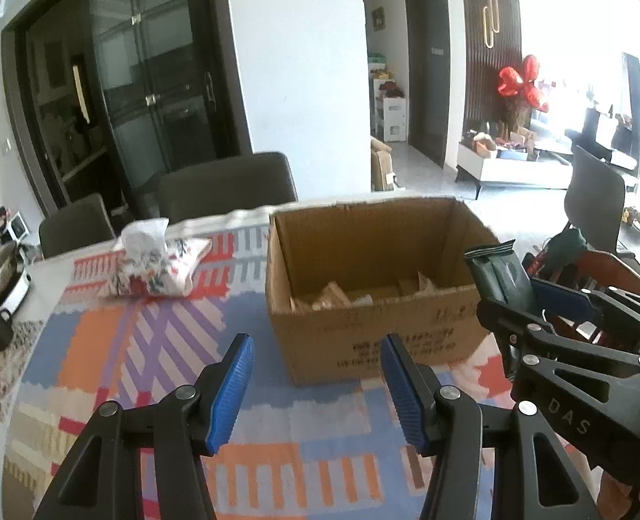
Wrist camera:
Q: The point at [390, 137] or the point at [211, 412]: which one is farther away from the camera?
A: point at [390, 137]
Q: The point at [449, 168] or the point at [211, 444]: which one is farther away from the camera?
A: point at [449, 168]
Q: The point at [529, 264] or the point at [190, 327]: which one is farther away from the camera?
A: point at [529, 264]
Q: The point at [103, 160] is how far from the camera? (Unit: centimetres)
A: 186.5
